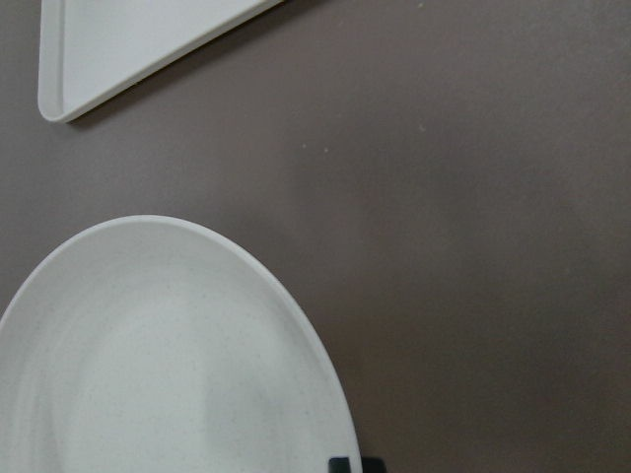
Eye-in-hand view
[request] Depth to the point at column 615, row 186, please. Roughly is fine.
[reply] Looks like 18 cm.
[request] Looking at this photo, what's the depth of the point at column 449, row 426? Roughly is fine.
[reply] Roughly 19 cm.
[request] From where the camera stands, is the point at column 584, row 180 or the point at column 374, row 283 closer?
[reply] The closer one is the point at column 584, row 180.
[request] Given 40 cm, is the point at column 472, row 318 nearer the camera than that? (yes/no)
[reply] yes
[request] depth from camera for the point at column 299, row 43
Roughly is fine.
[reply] That's 27 cm.
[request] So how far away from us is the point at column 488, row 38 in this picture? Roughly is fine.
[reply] 21 cm or so.
